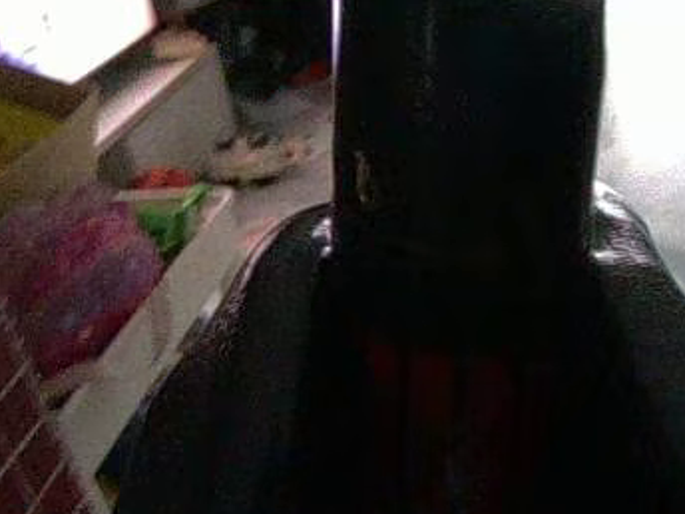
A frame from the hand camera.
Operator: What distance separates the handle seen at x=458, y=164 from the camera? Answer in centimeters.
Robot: 6.5 centimeters
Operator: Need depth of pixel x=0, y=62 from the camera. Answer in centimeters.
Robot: 113.3 centimeters
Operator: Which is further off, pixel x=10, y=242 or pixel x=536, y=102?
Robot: pixel x=10, y=242
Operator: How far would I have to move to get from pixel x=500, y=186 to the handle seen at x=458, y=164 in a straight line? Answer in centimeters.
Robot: 0.4 centimeters
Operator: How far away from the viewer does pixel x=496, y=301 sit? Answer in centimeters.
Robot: 7.1 centimeters
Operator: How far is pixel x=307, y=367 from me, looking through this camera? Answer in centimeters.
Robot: 7.1 centimeters
